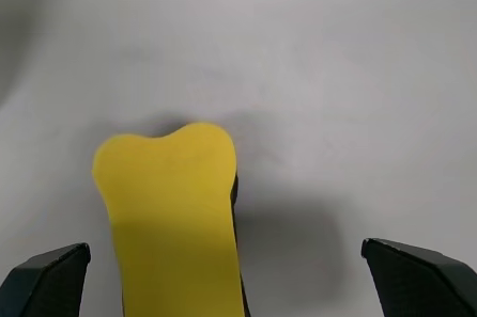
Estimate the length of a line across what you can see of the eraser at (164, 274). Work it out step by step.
True size ≈ 2.9 cm
Edge pixels: (121, 280), (238, 266)
Apparent size = √((238 - 121)² + (280 - 266)²) = 118 px
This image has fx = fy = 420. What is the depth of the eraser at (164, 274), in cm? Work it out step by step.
Depth = focal length · true size / apparent size = 420 · 2.9 / 118 = 10.3 cm
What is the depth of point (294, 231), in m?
0.12
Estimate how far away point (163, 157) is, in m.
0.10
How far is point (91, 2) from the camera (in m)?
0.12
